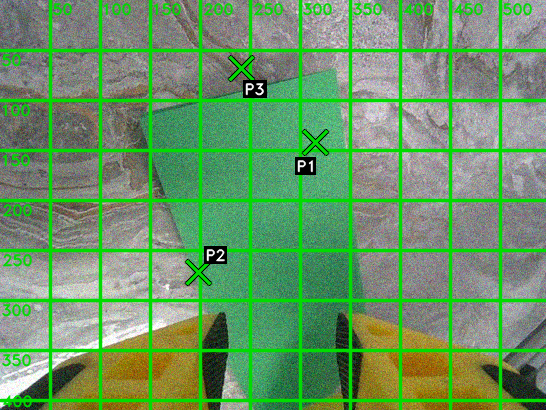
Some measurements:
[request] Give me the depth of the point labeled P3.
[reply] 15.9 centimetres.
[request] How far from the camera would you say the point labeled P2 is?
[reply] 15.3 centimetres.
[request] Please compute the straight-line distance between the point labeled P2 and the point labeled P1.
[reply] 8.4 centimetres.
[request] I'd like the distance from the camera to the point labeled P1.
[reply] 16.6 centimetres.
